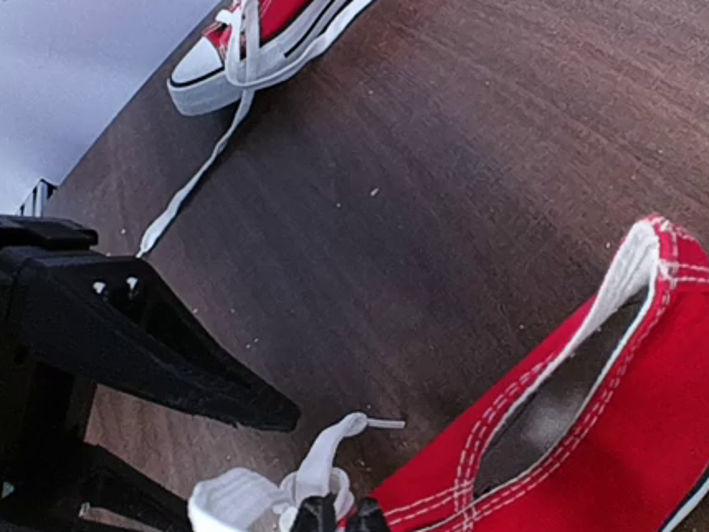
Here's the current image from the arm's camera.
**Question:** depth from camera for the surface at <65, 258>
**Answer:** 5.6 inches

**Question:** Please tell me the depth of the surface at <339, 70> as seen from the camera.
**Answer:** 13.2 inches

**Question:** The surface at <71, 332> — depth?
**Answer:** 4.9 inches

**Question:** The surface at <609, 527> vs the surface at <220, 332>: is the first one nearer the camera?
**Answer:** yes

**Question:** how far the surface at <339, 70> from the surface at <499, 37>
**Answer:** 4.3 inches

**Question:** Camera-to-surface at <506, 60> range?
**Answer:** 10.2 inches

